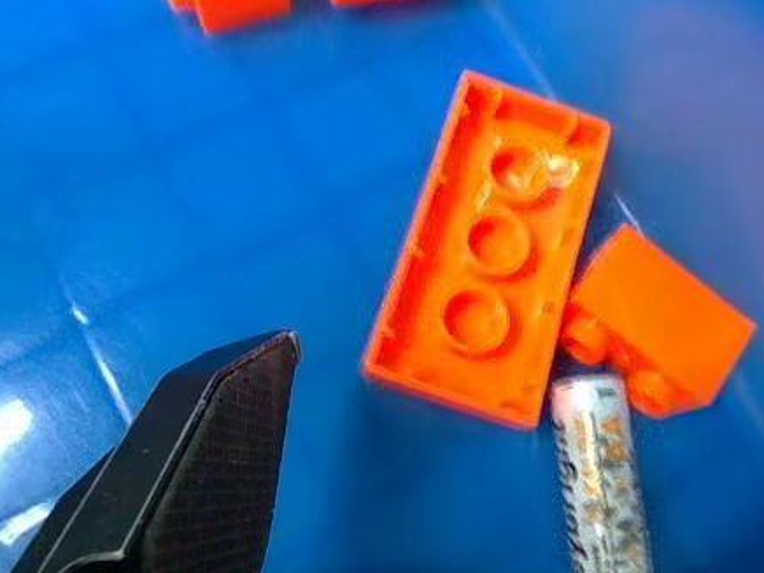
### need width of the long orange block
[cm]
about 3.0 cm

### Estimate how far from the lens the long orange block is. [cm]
about 12.5 cm

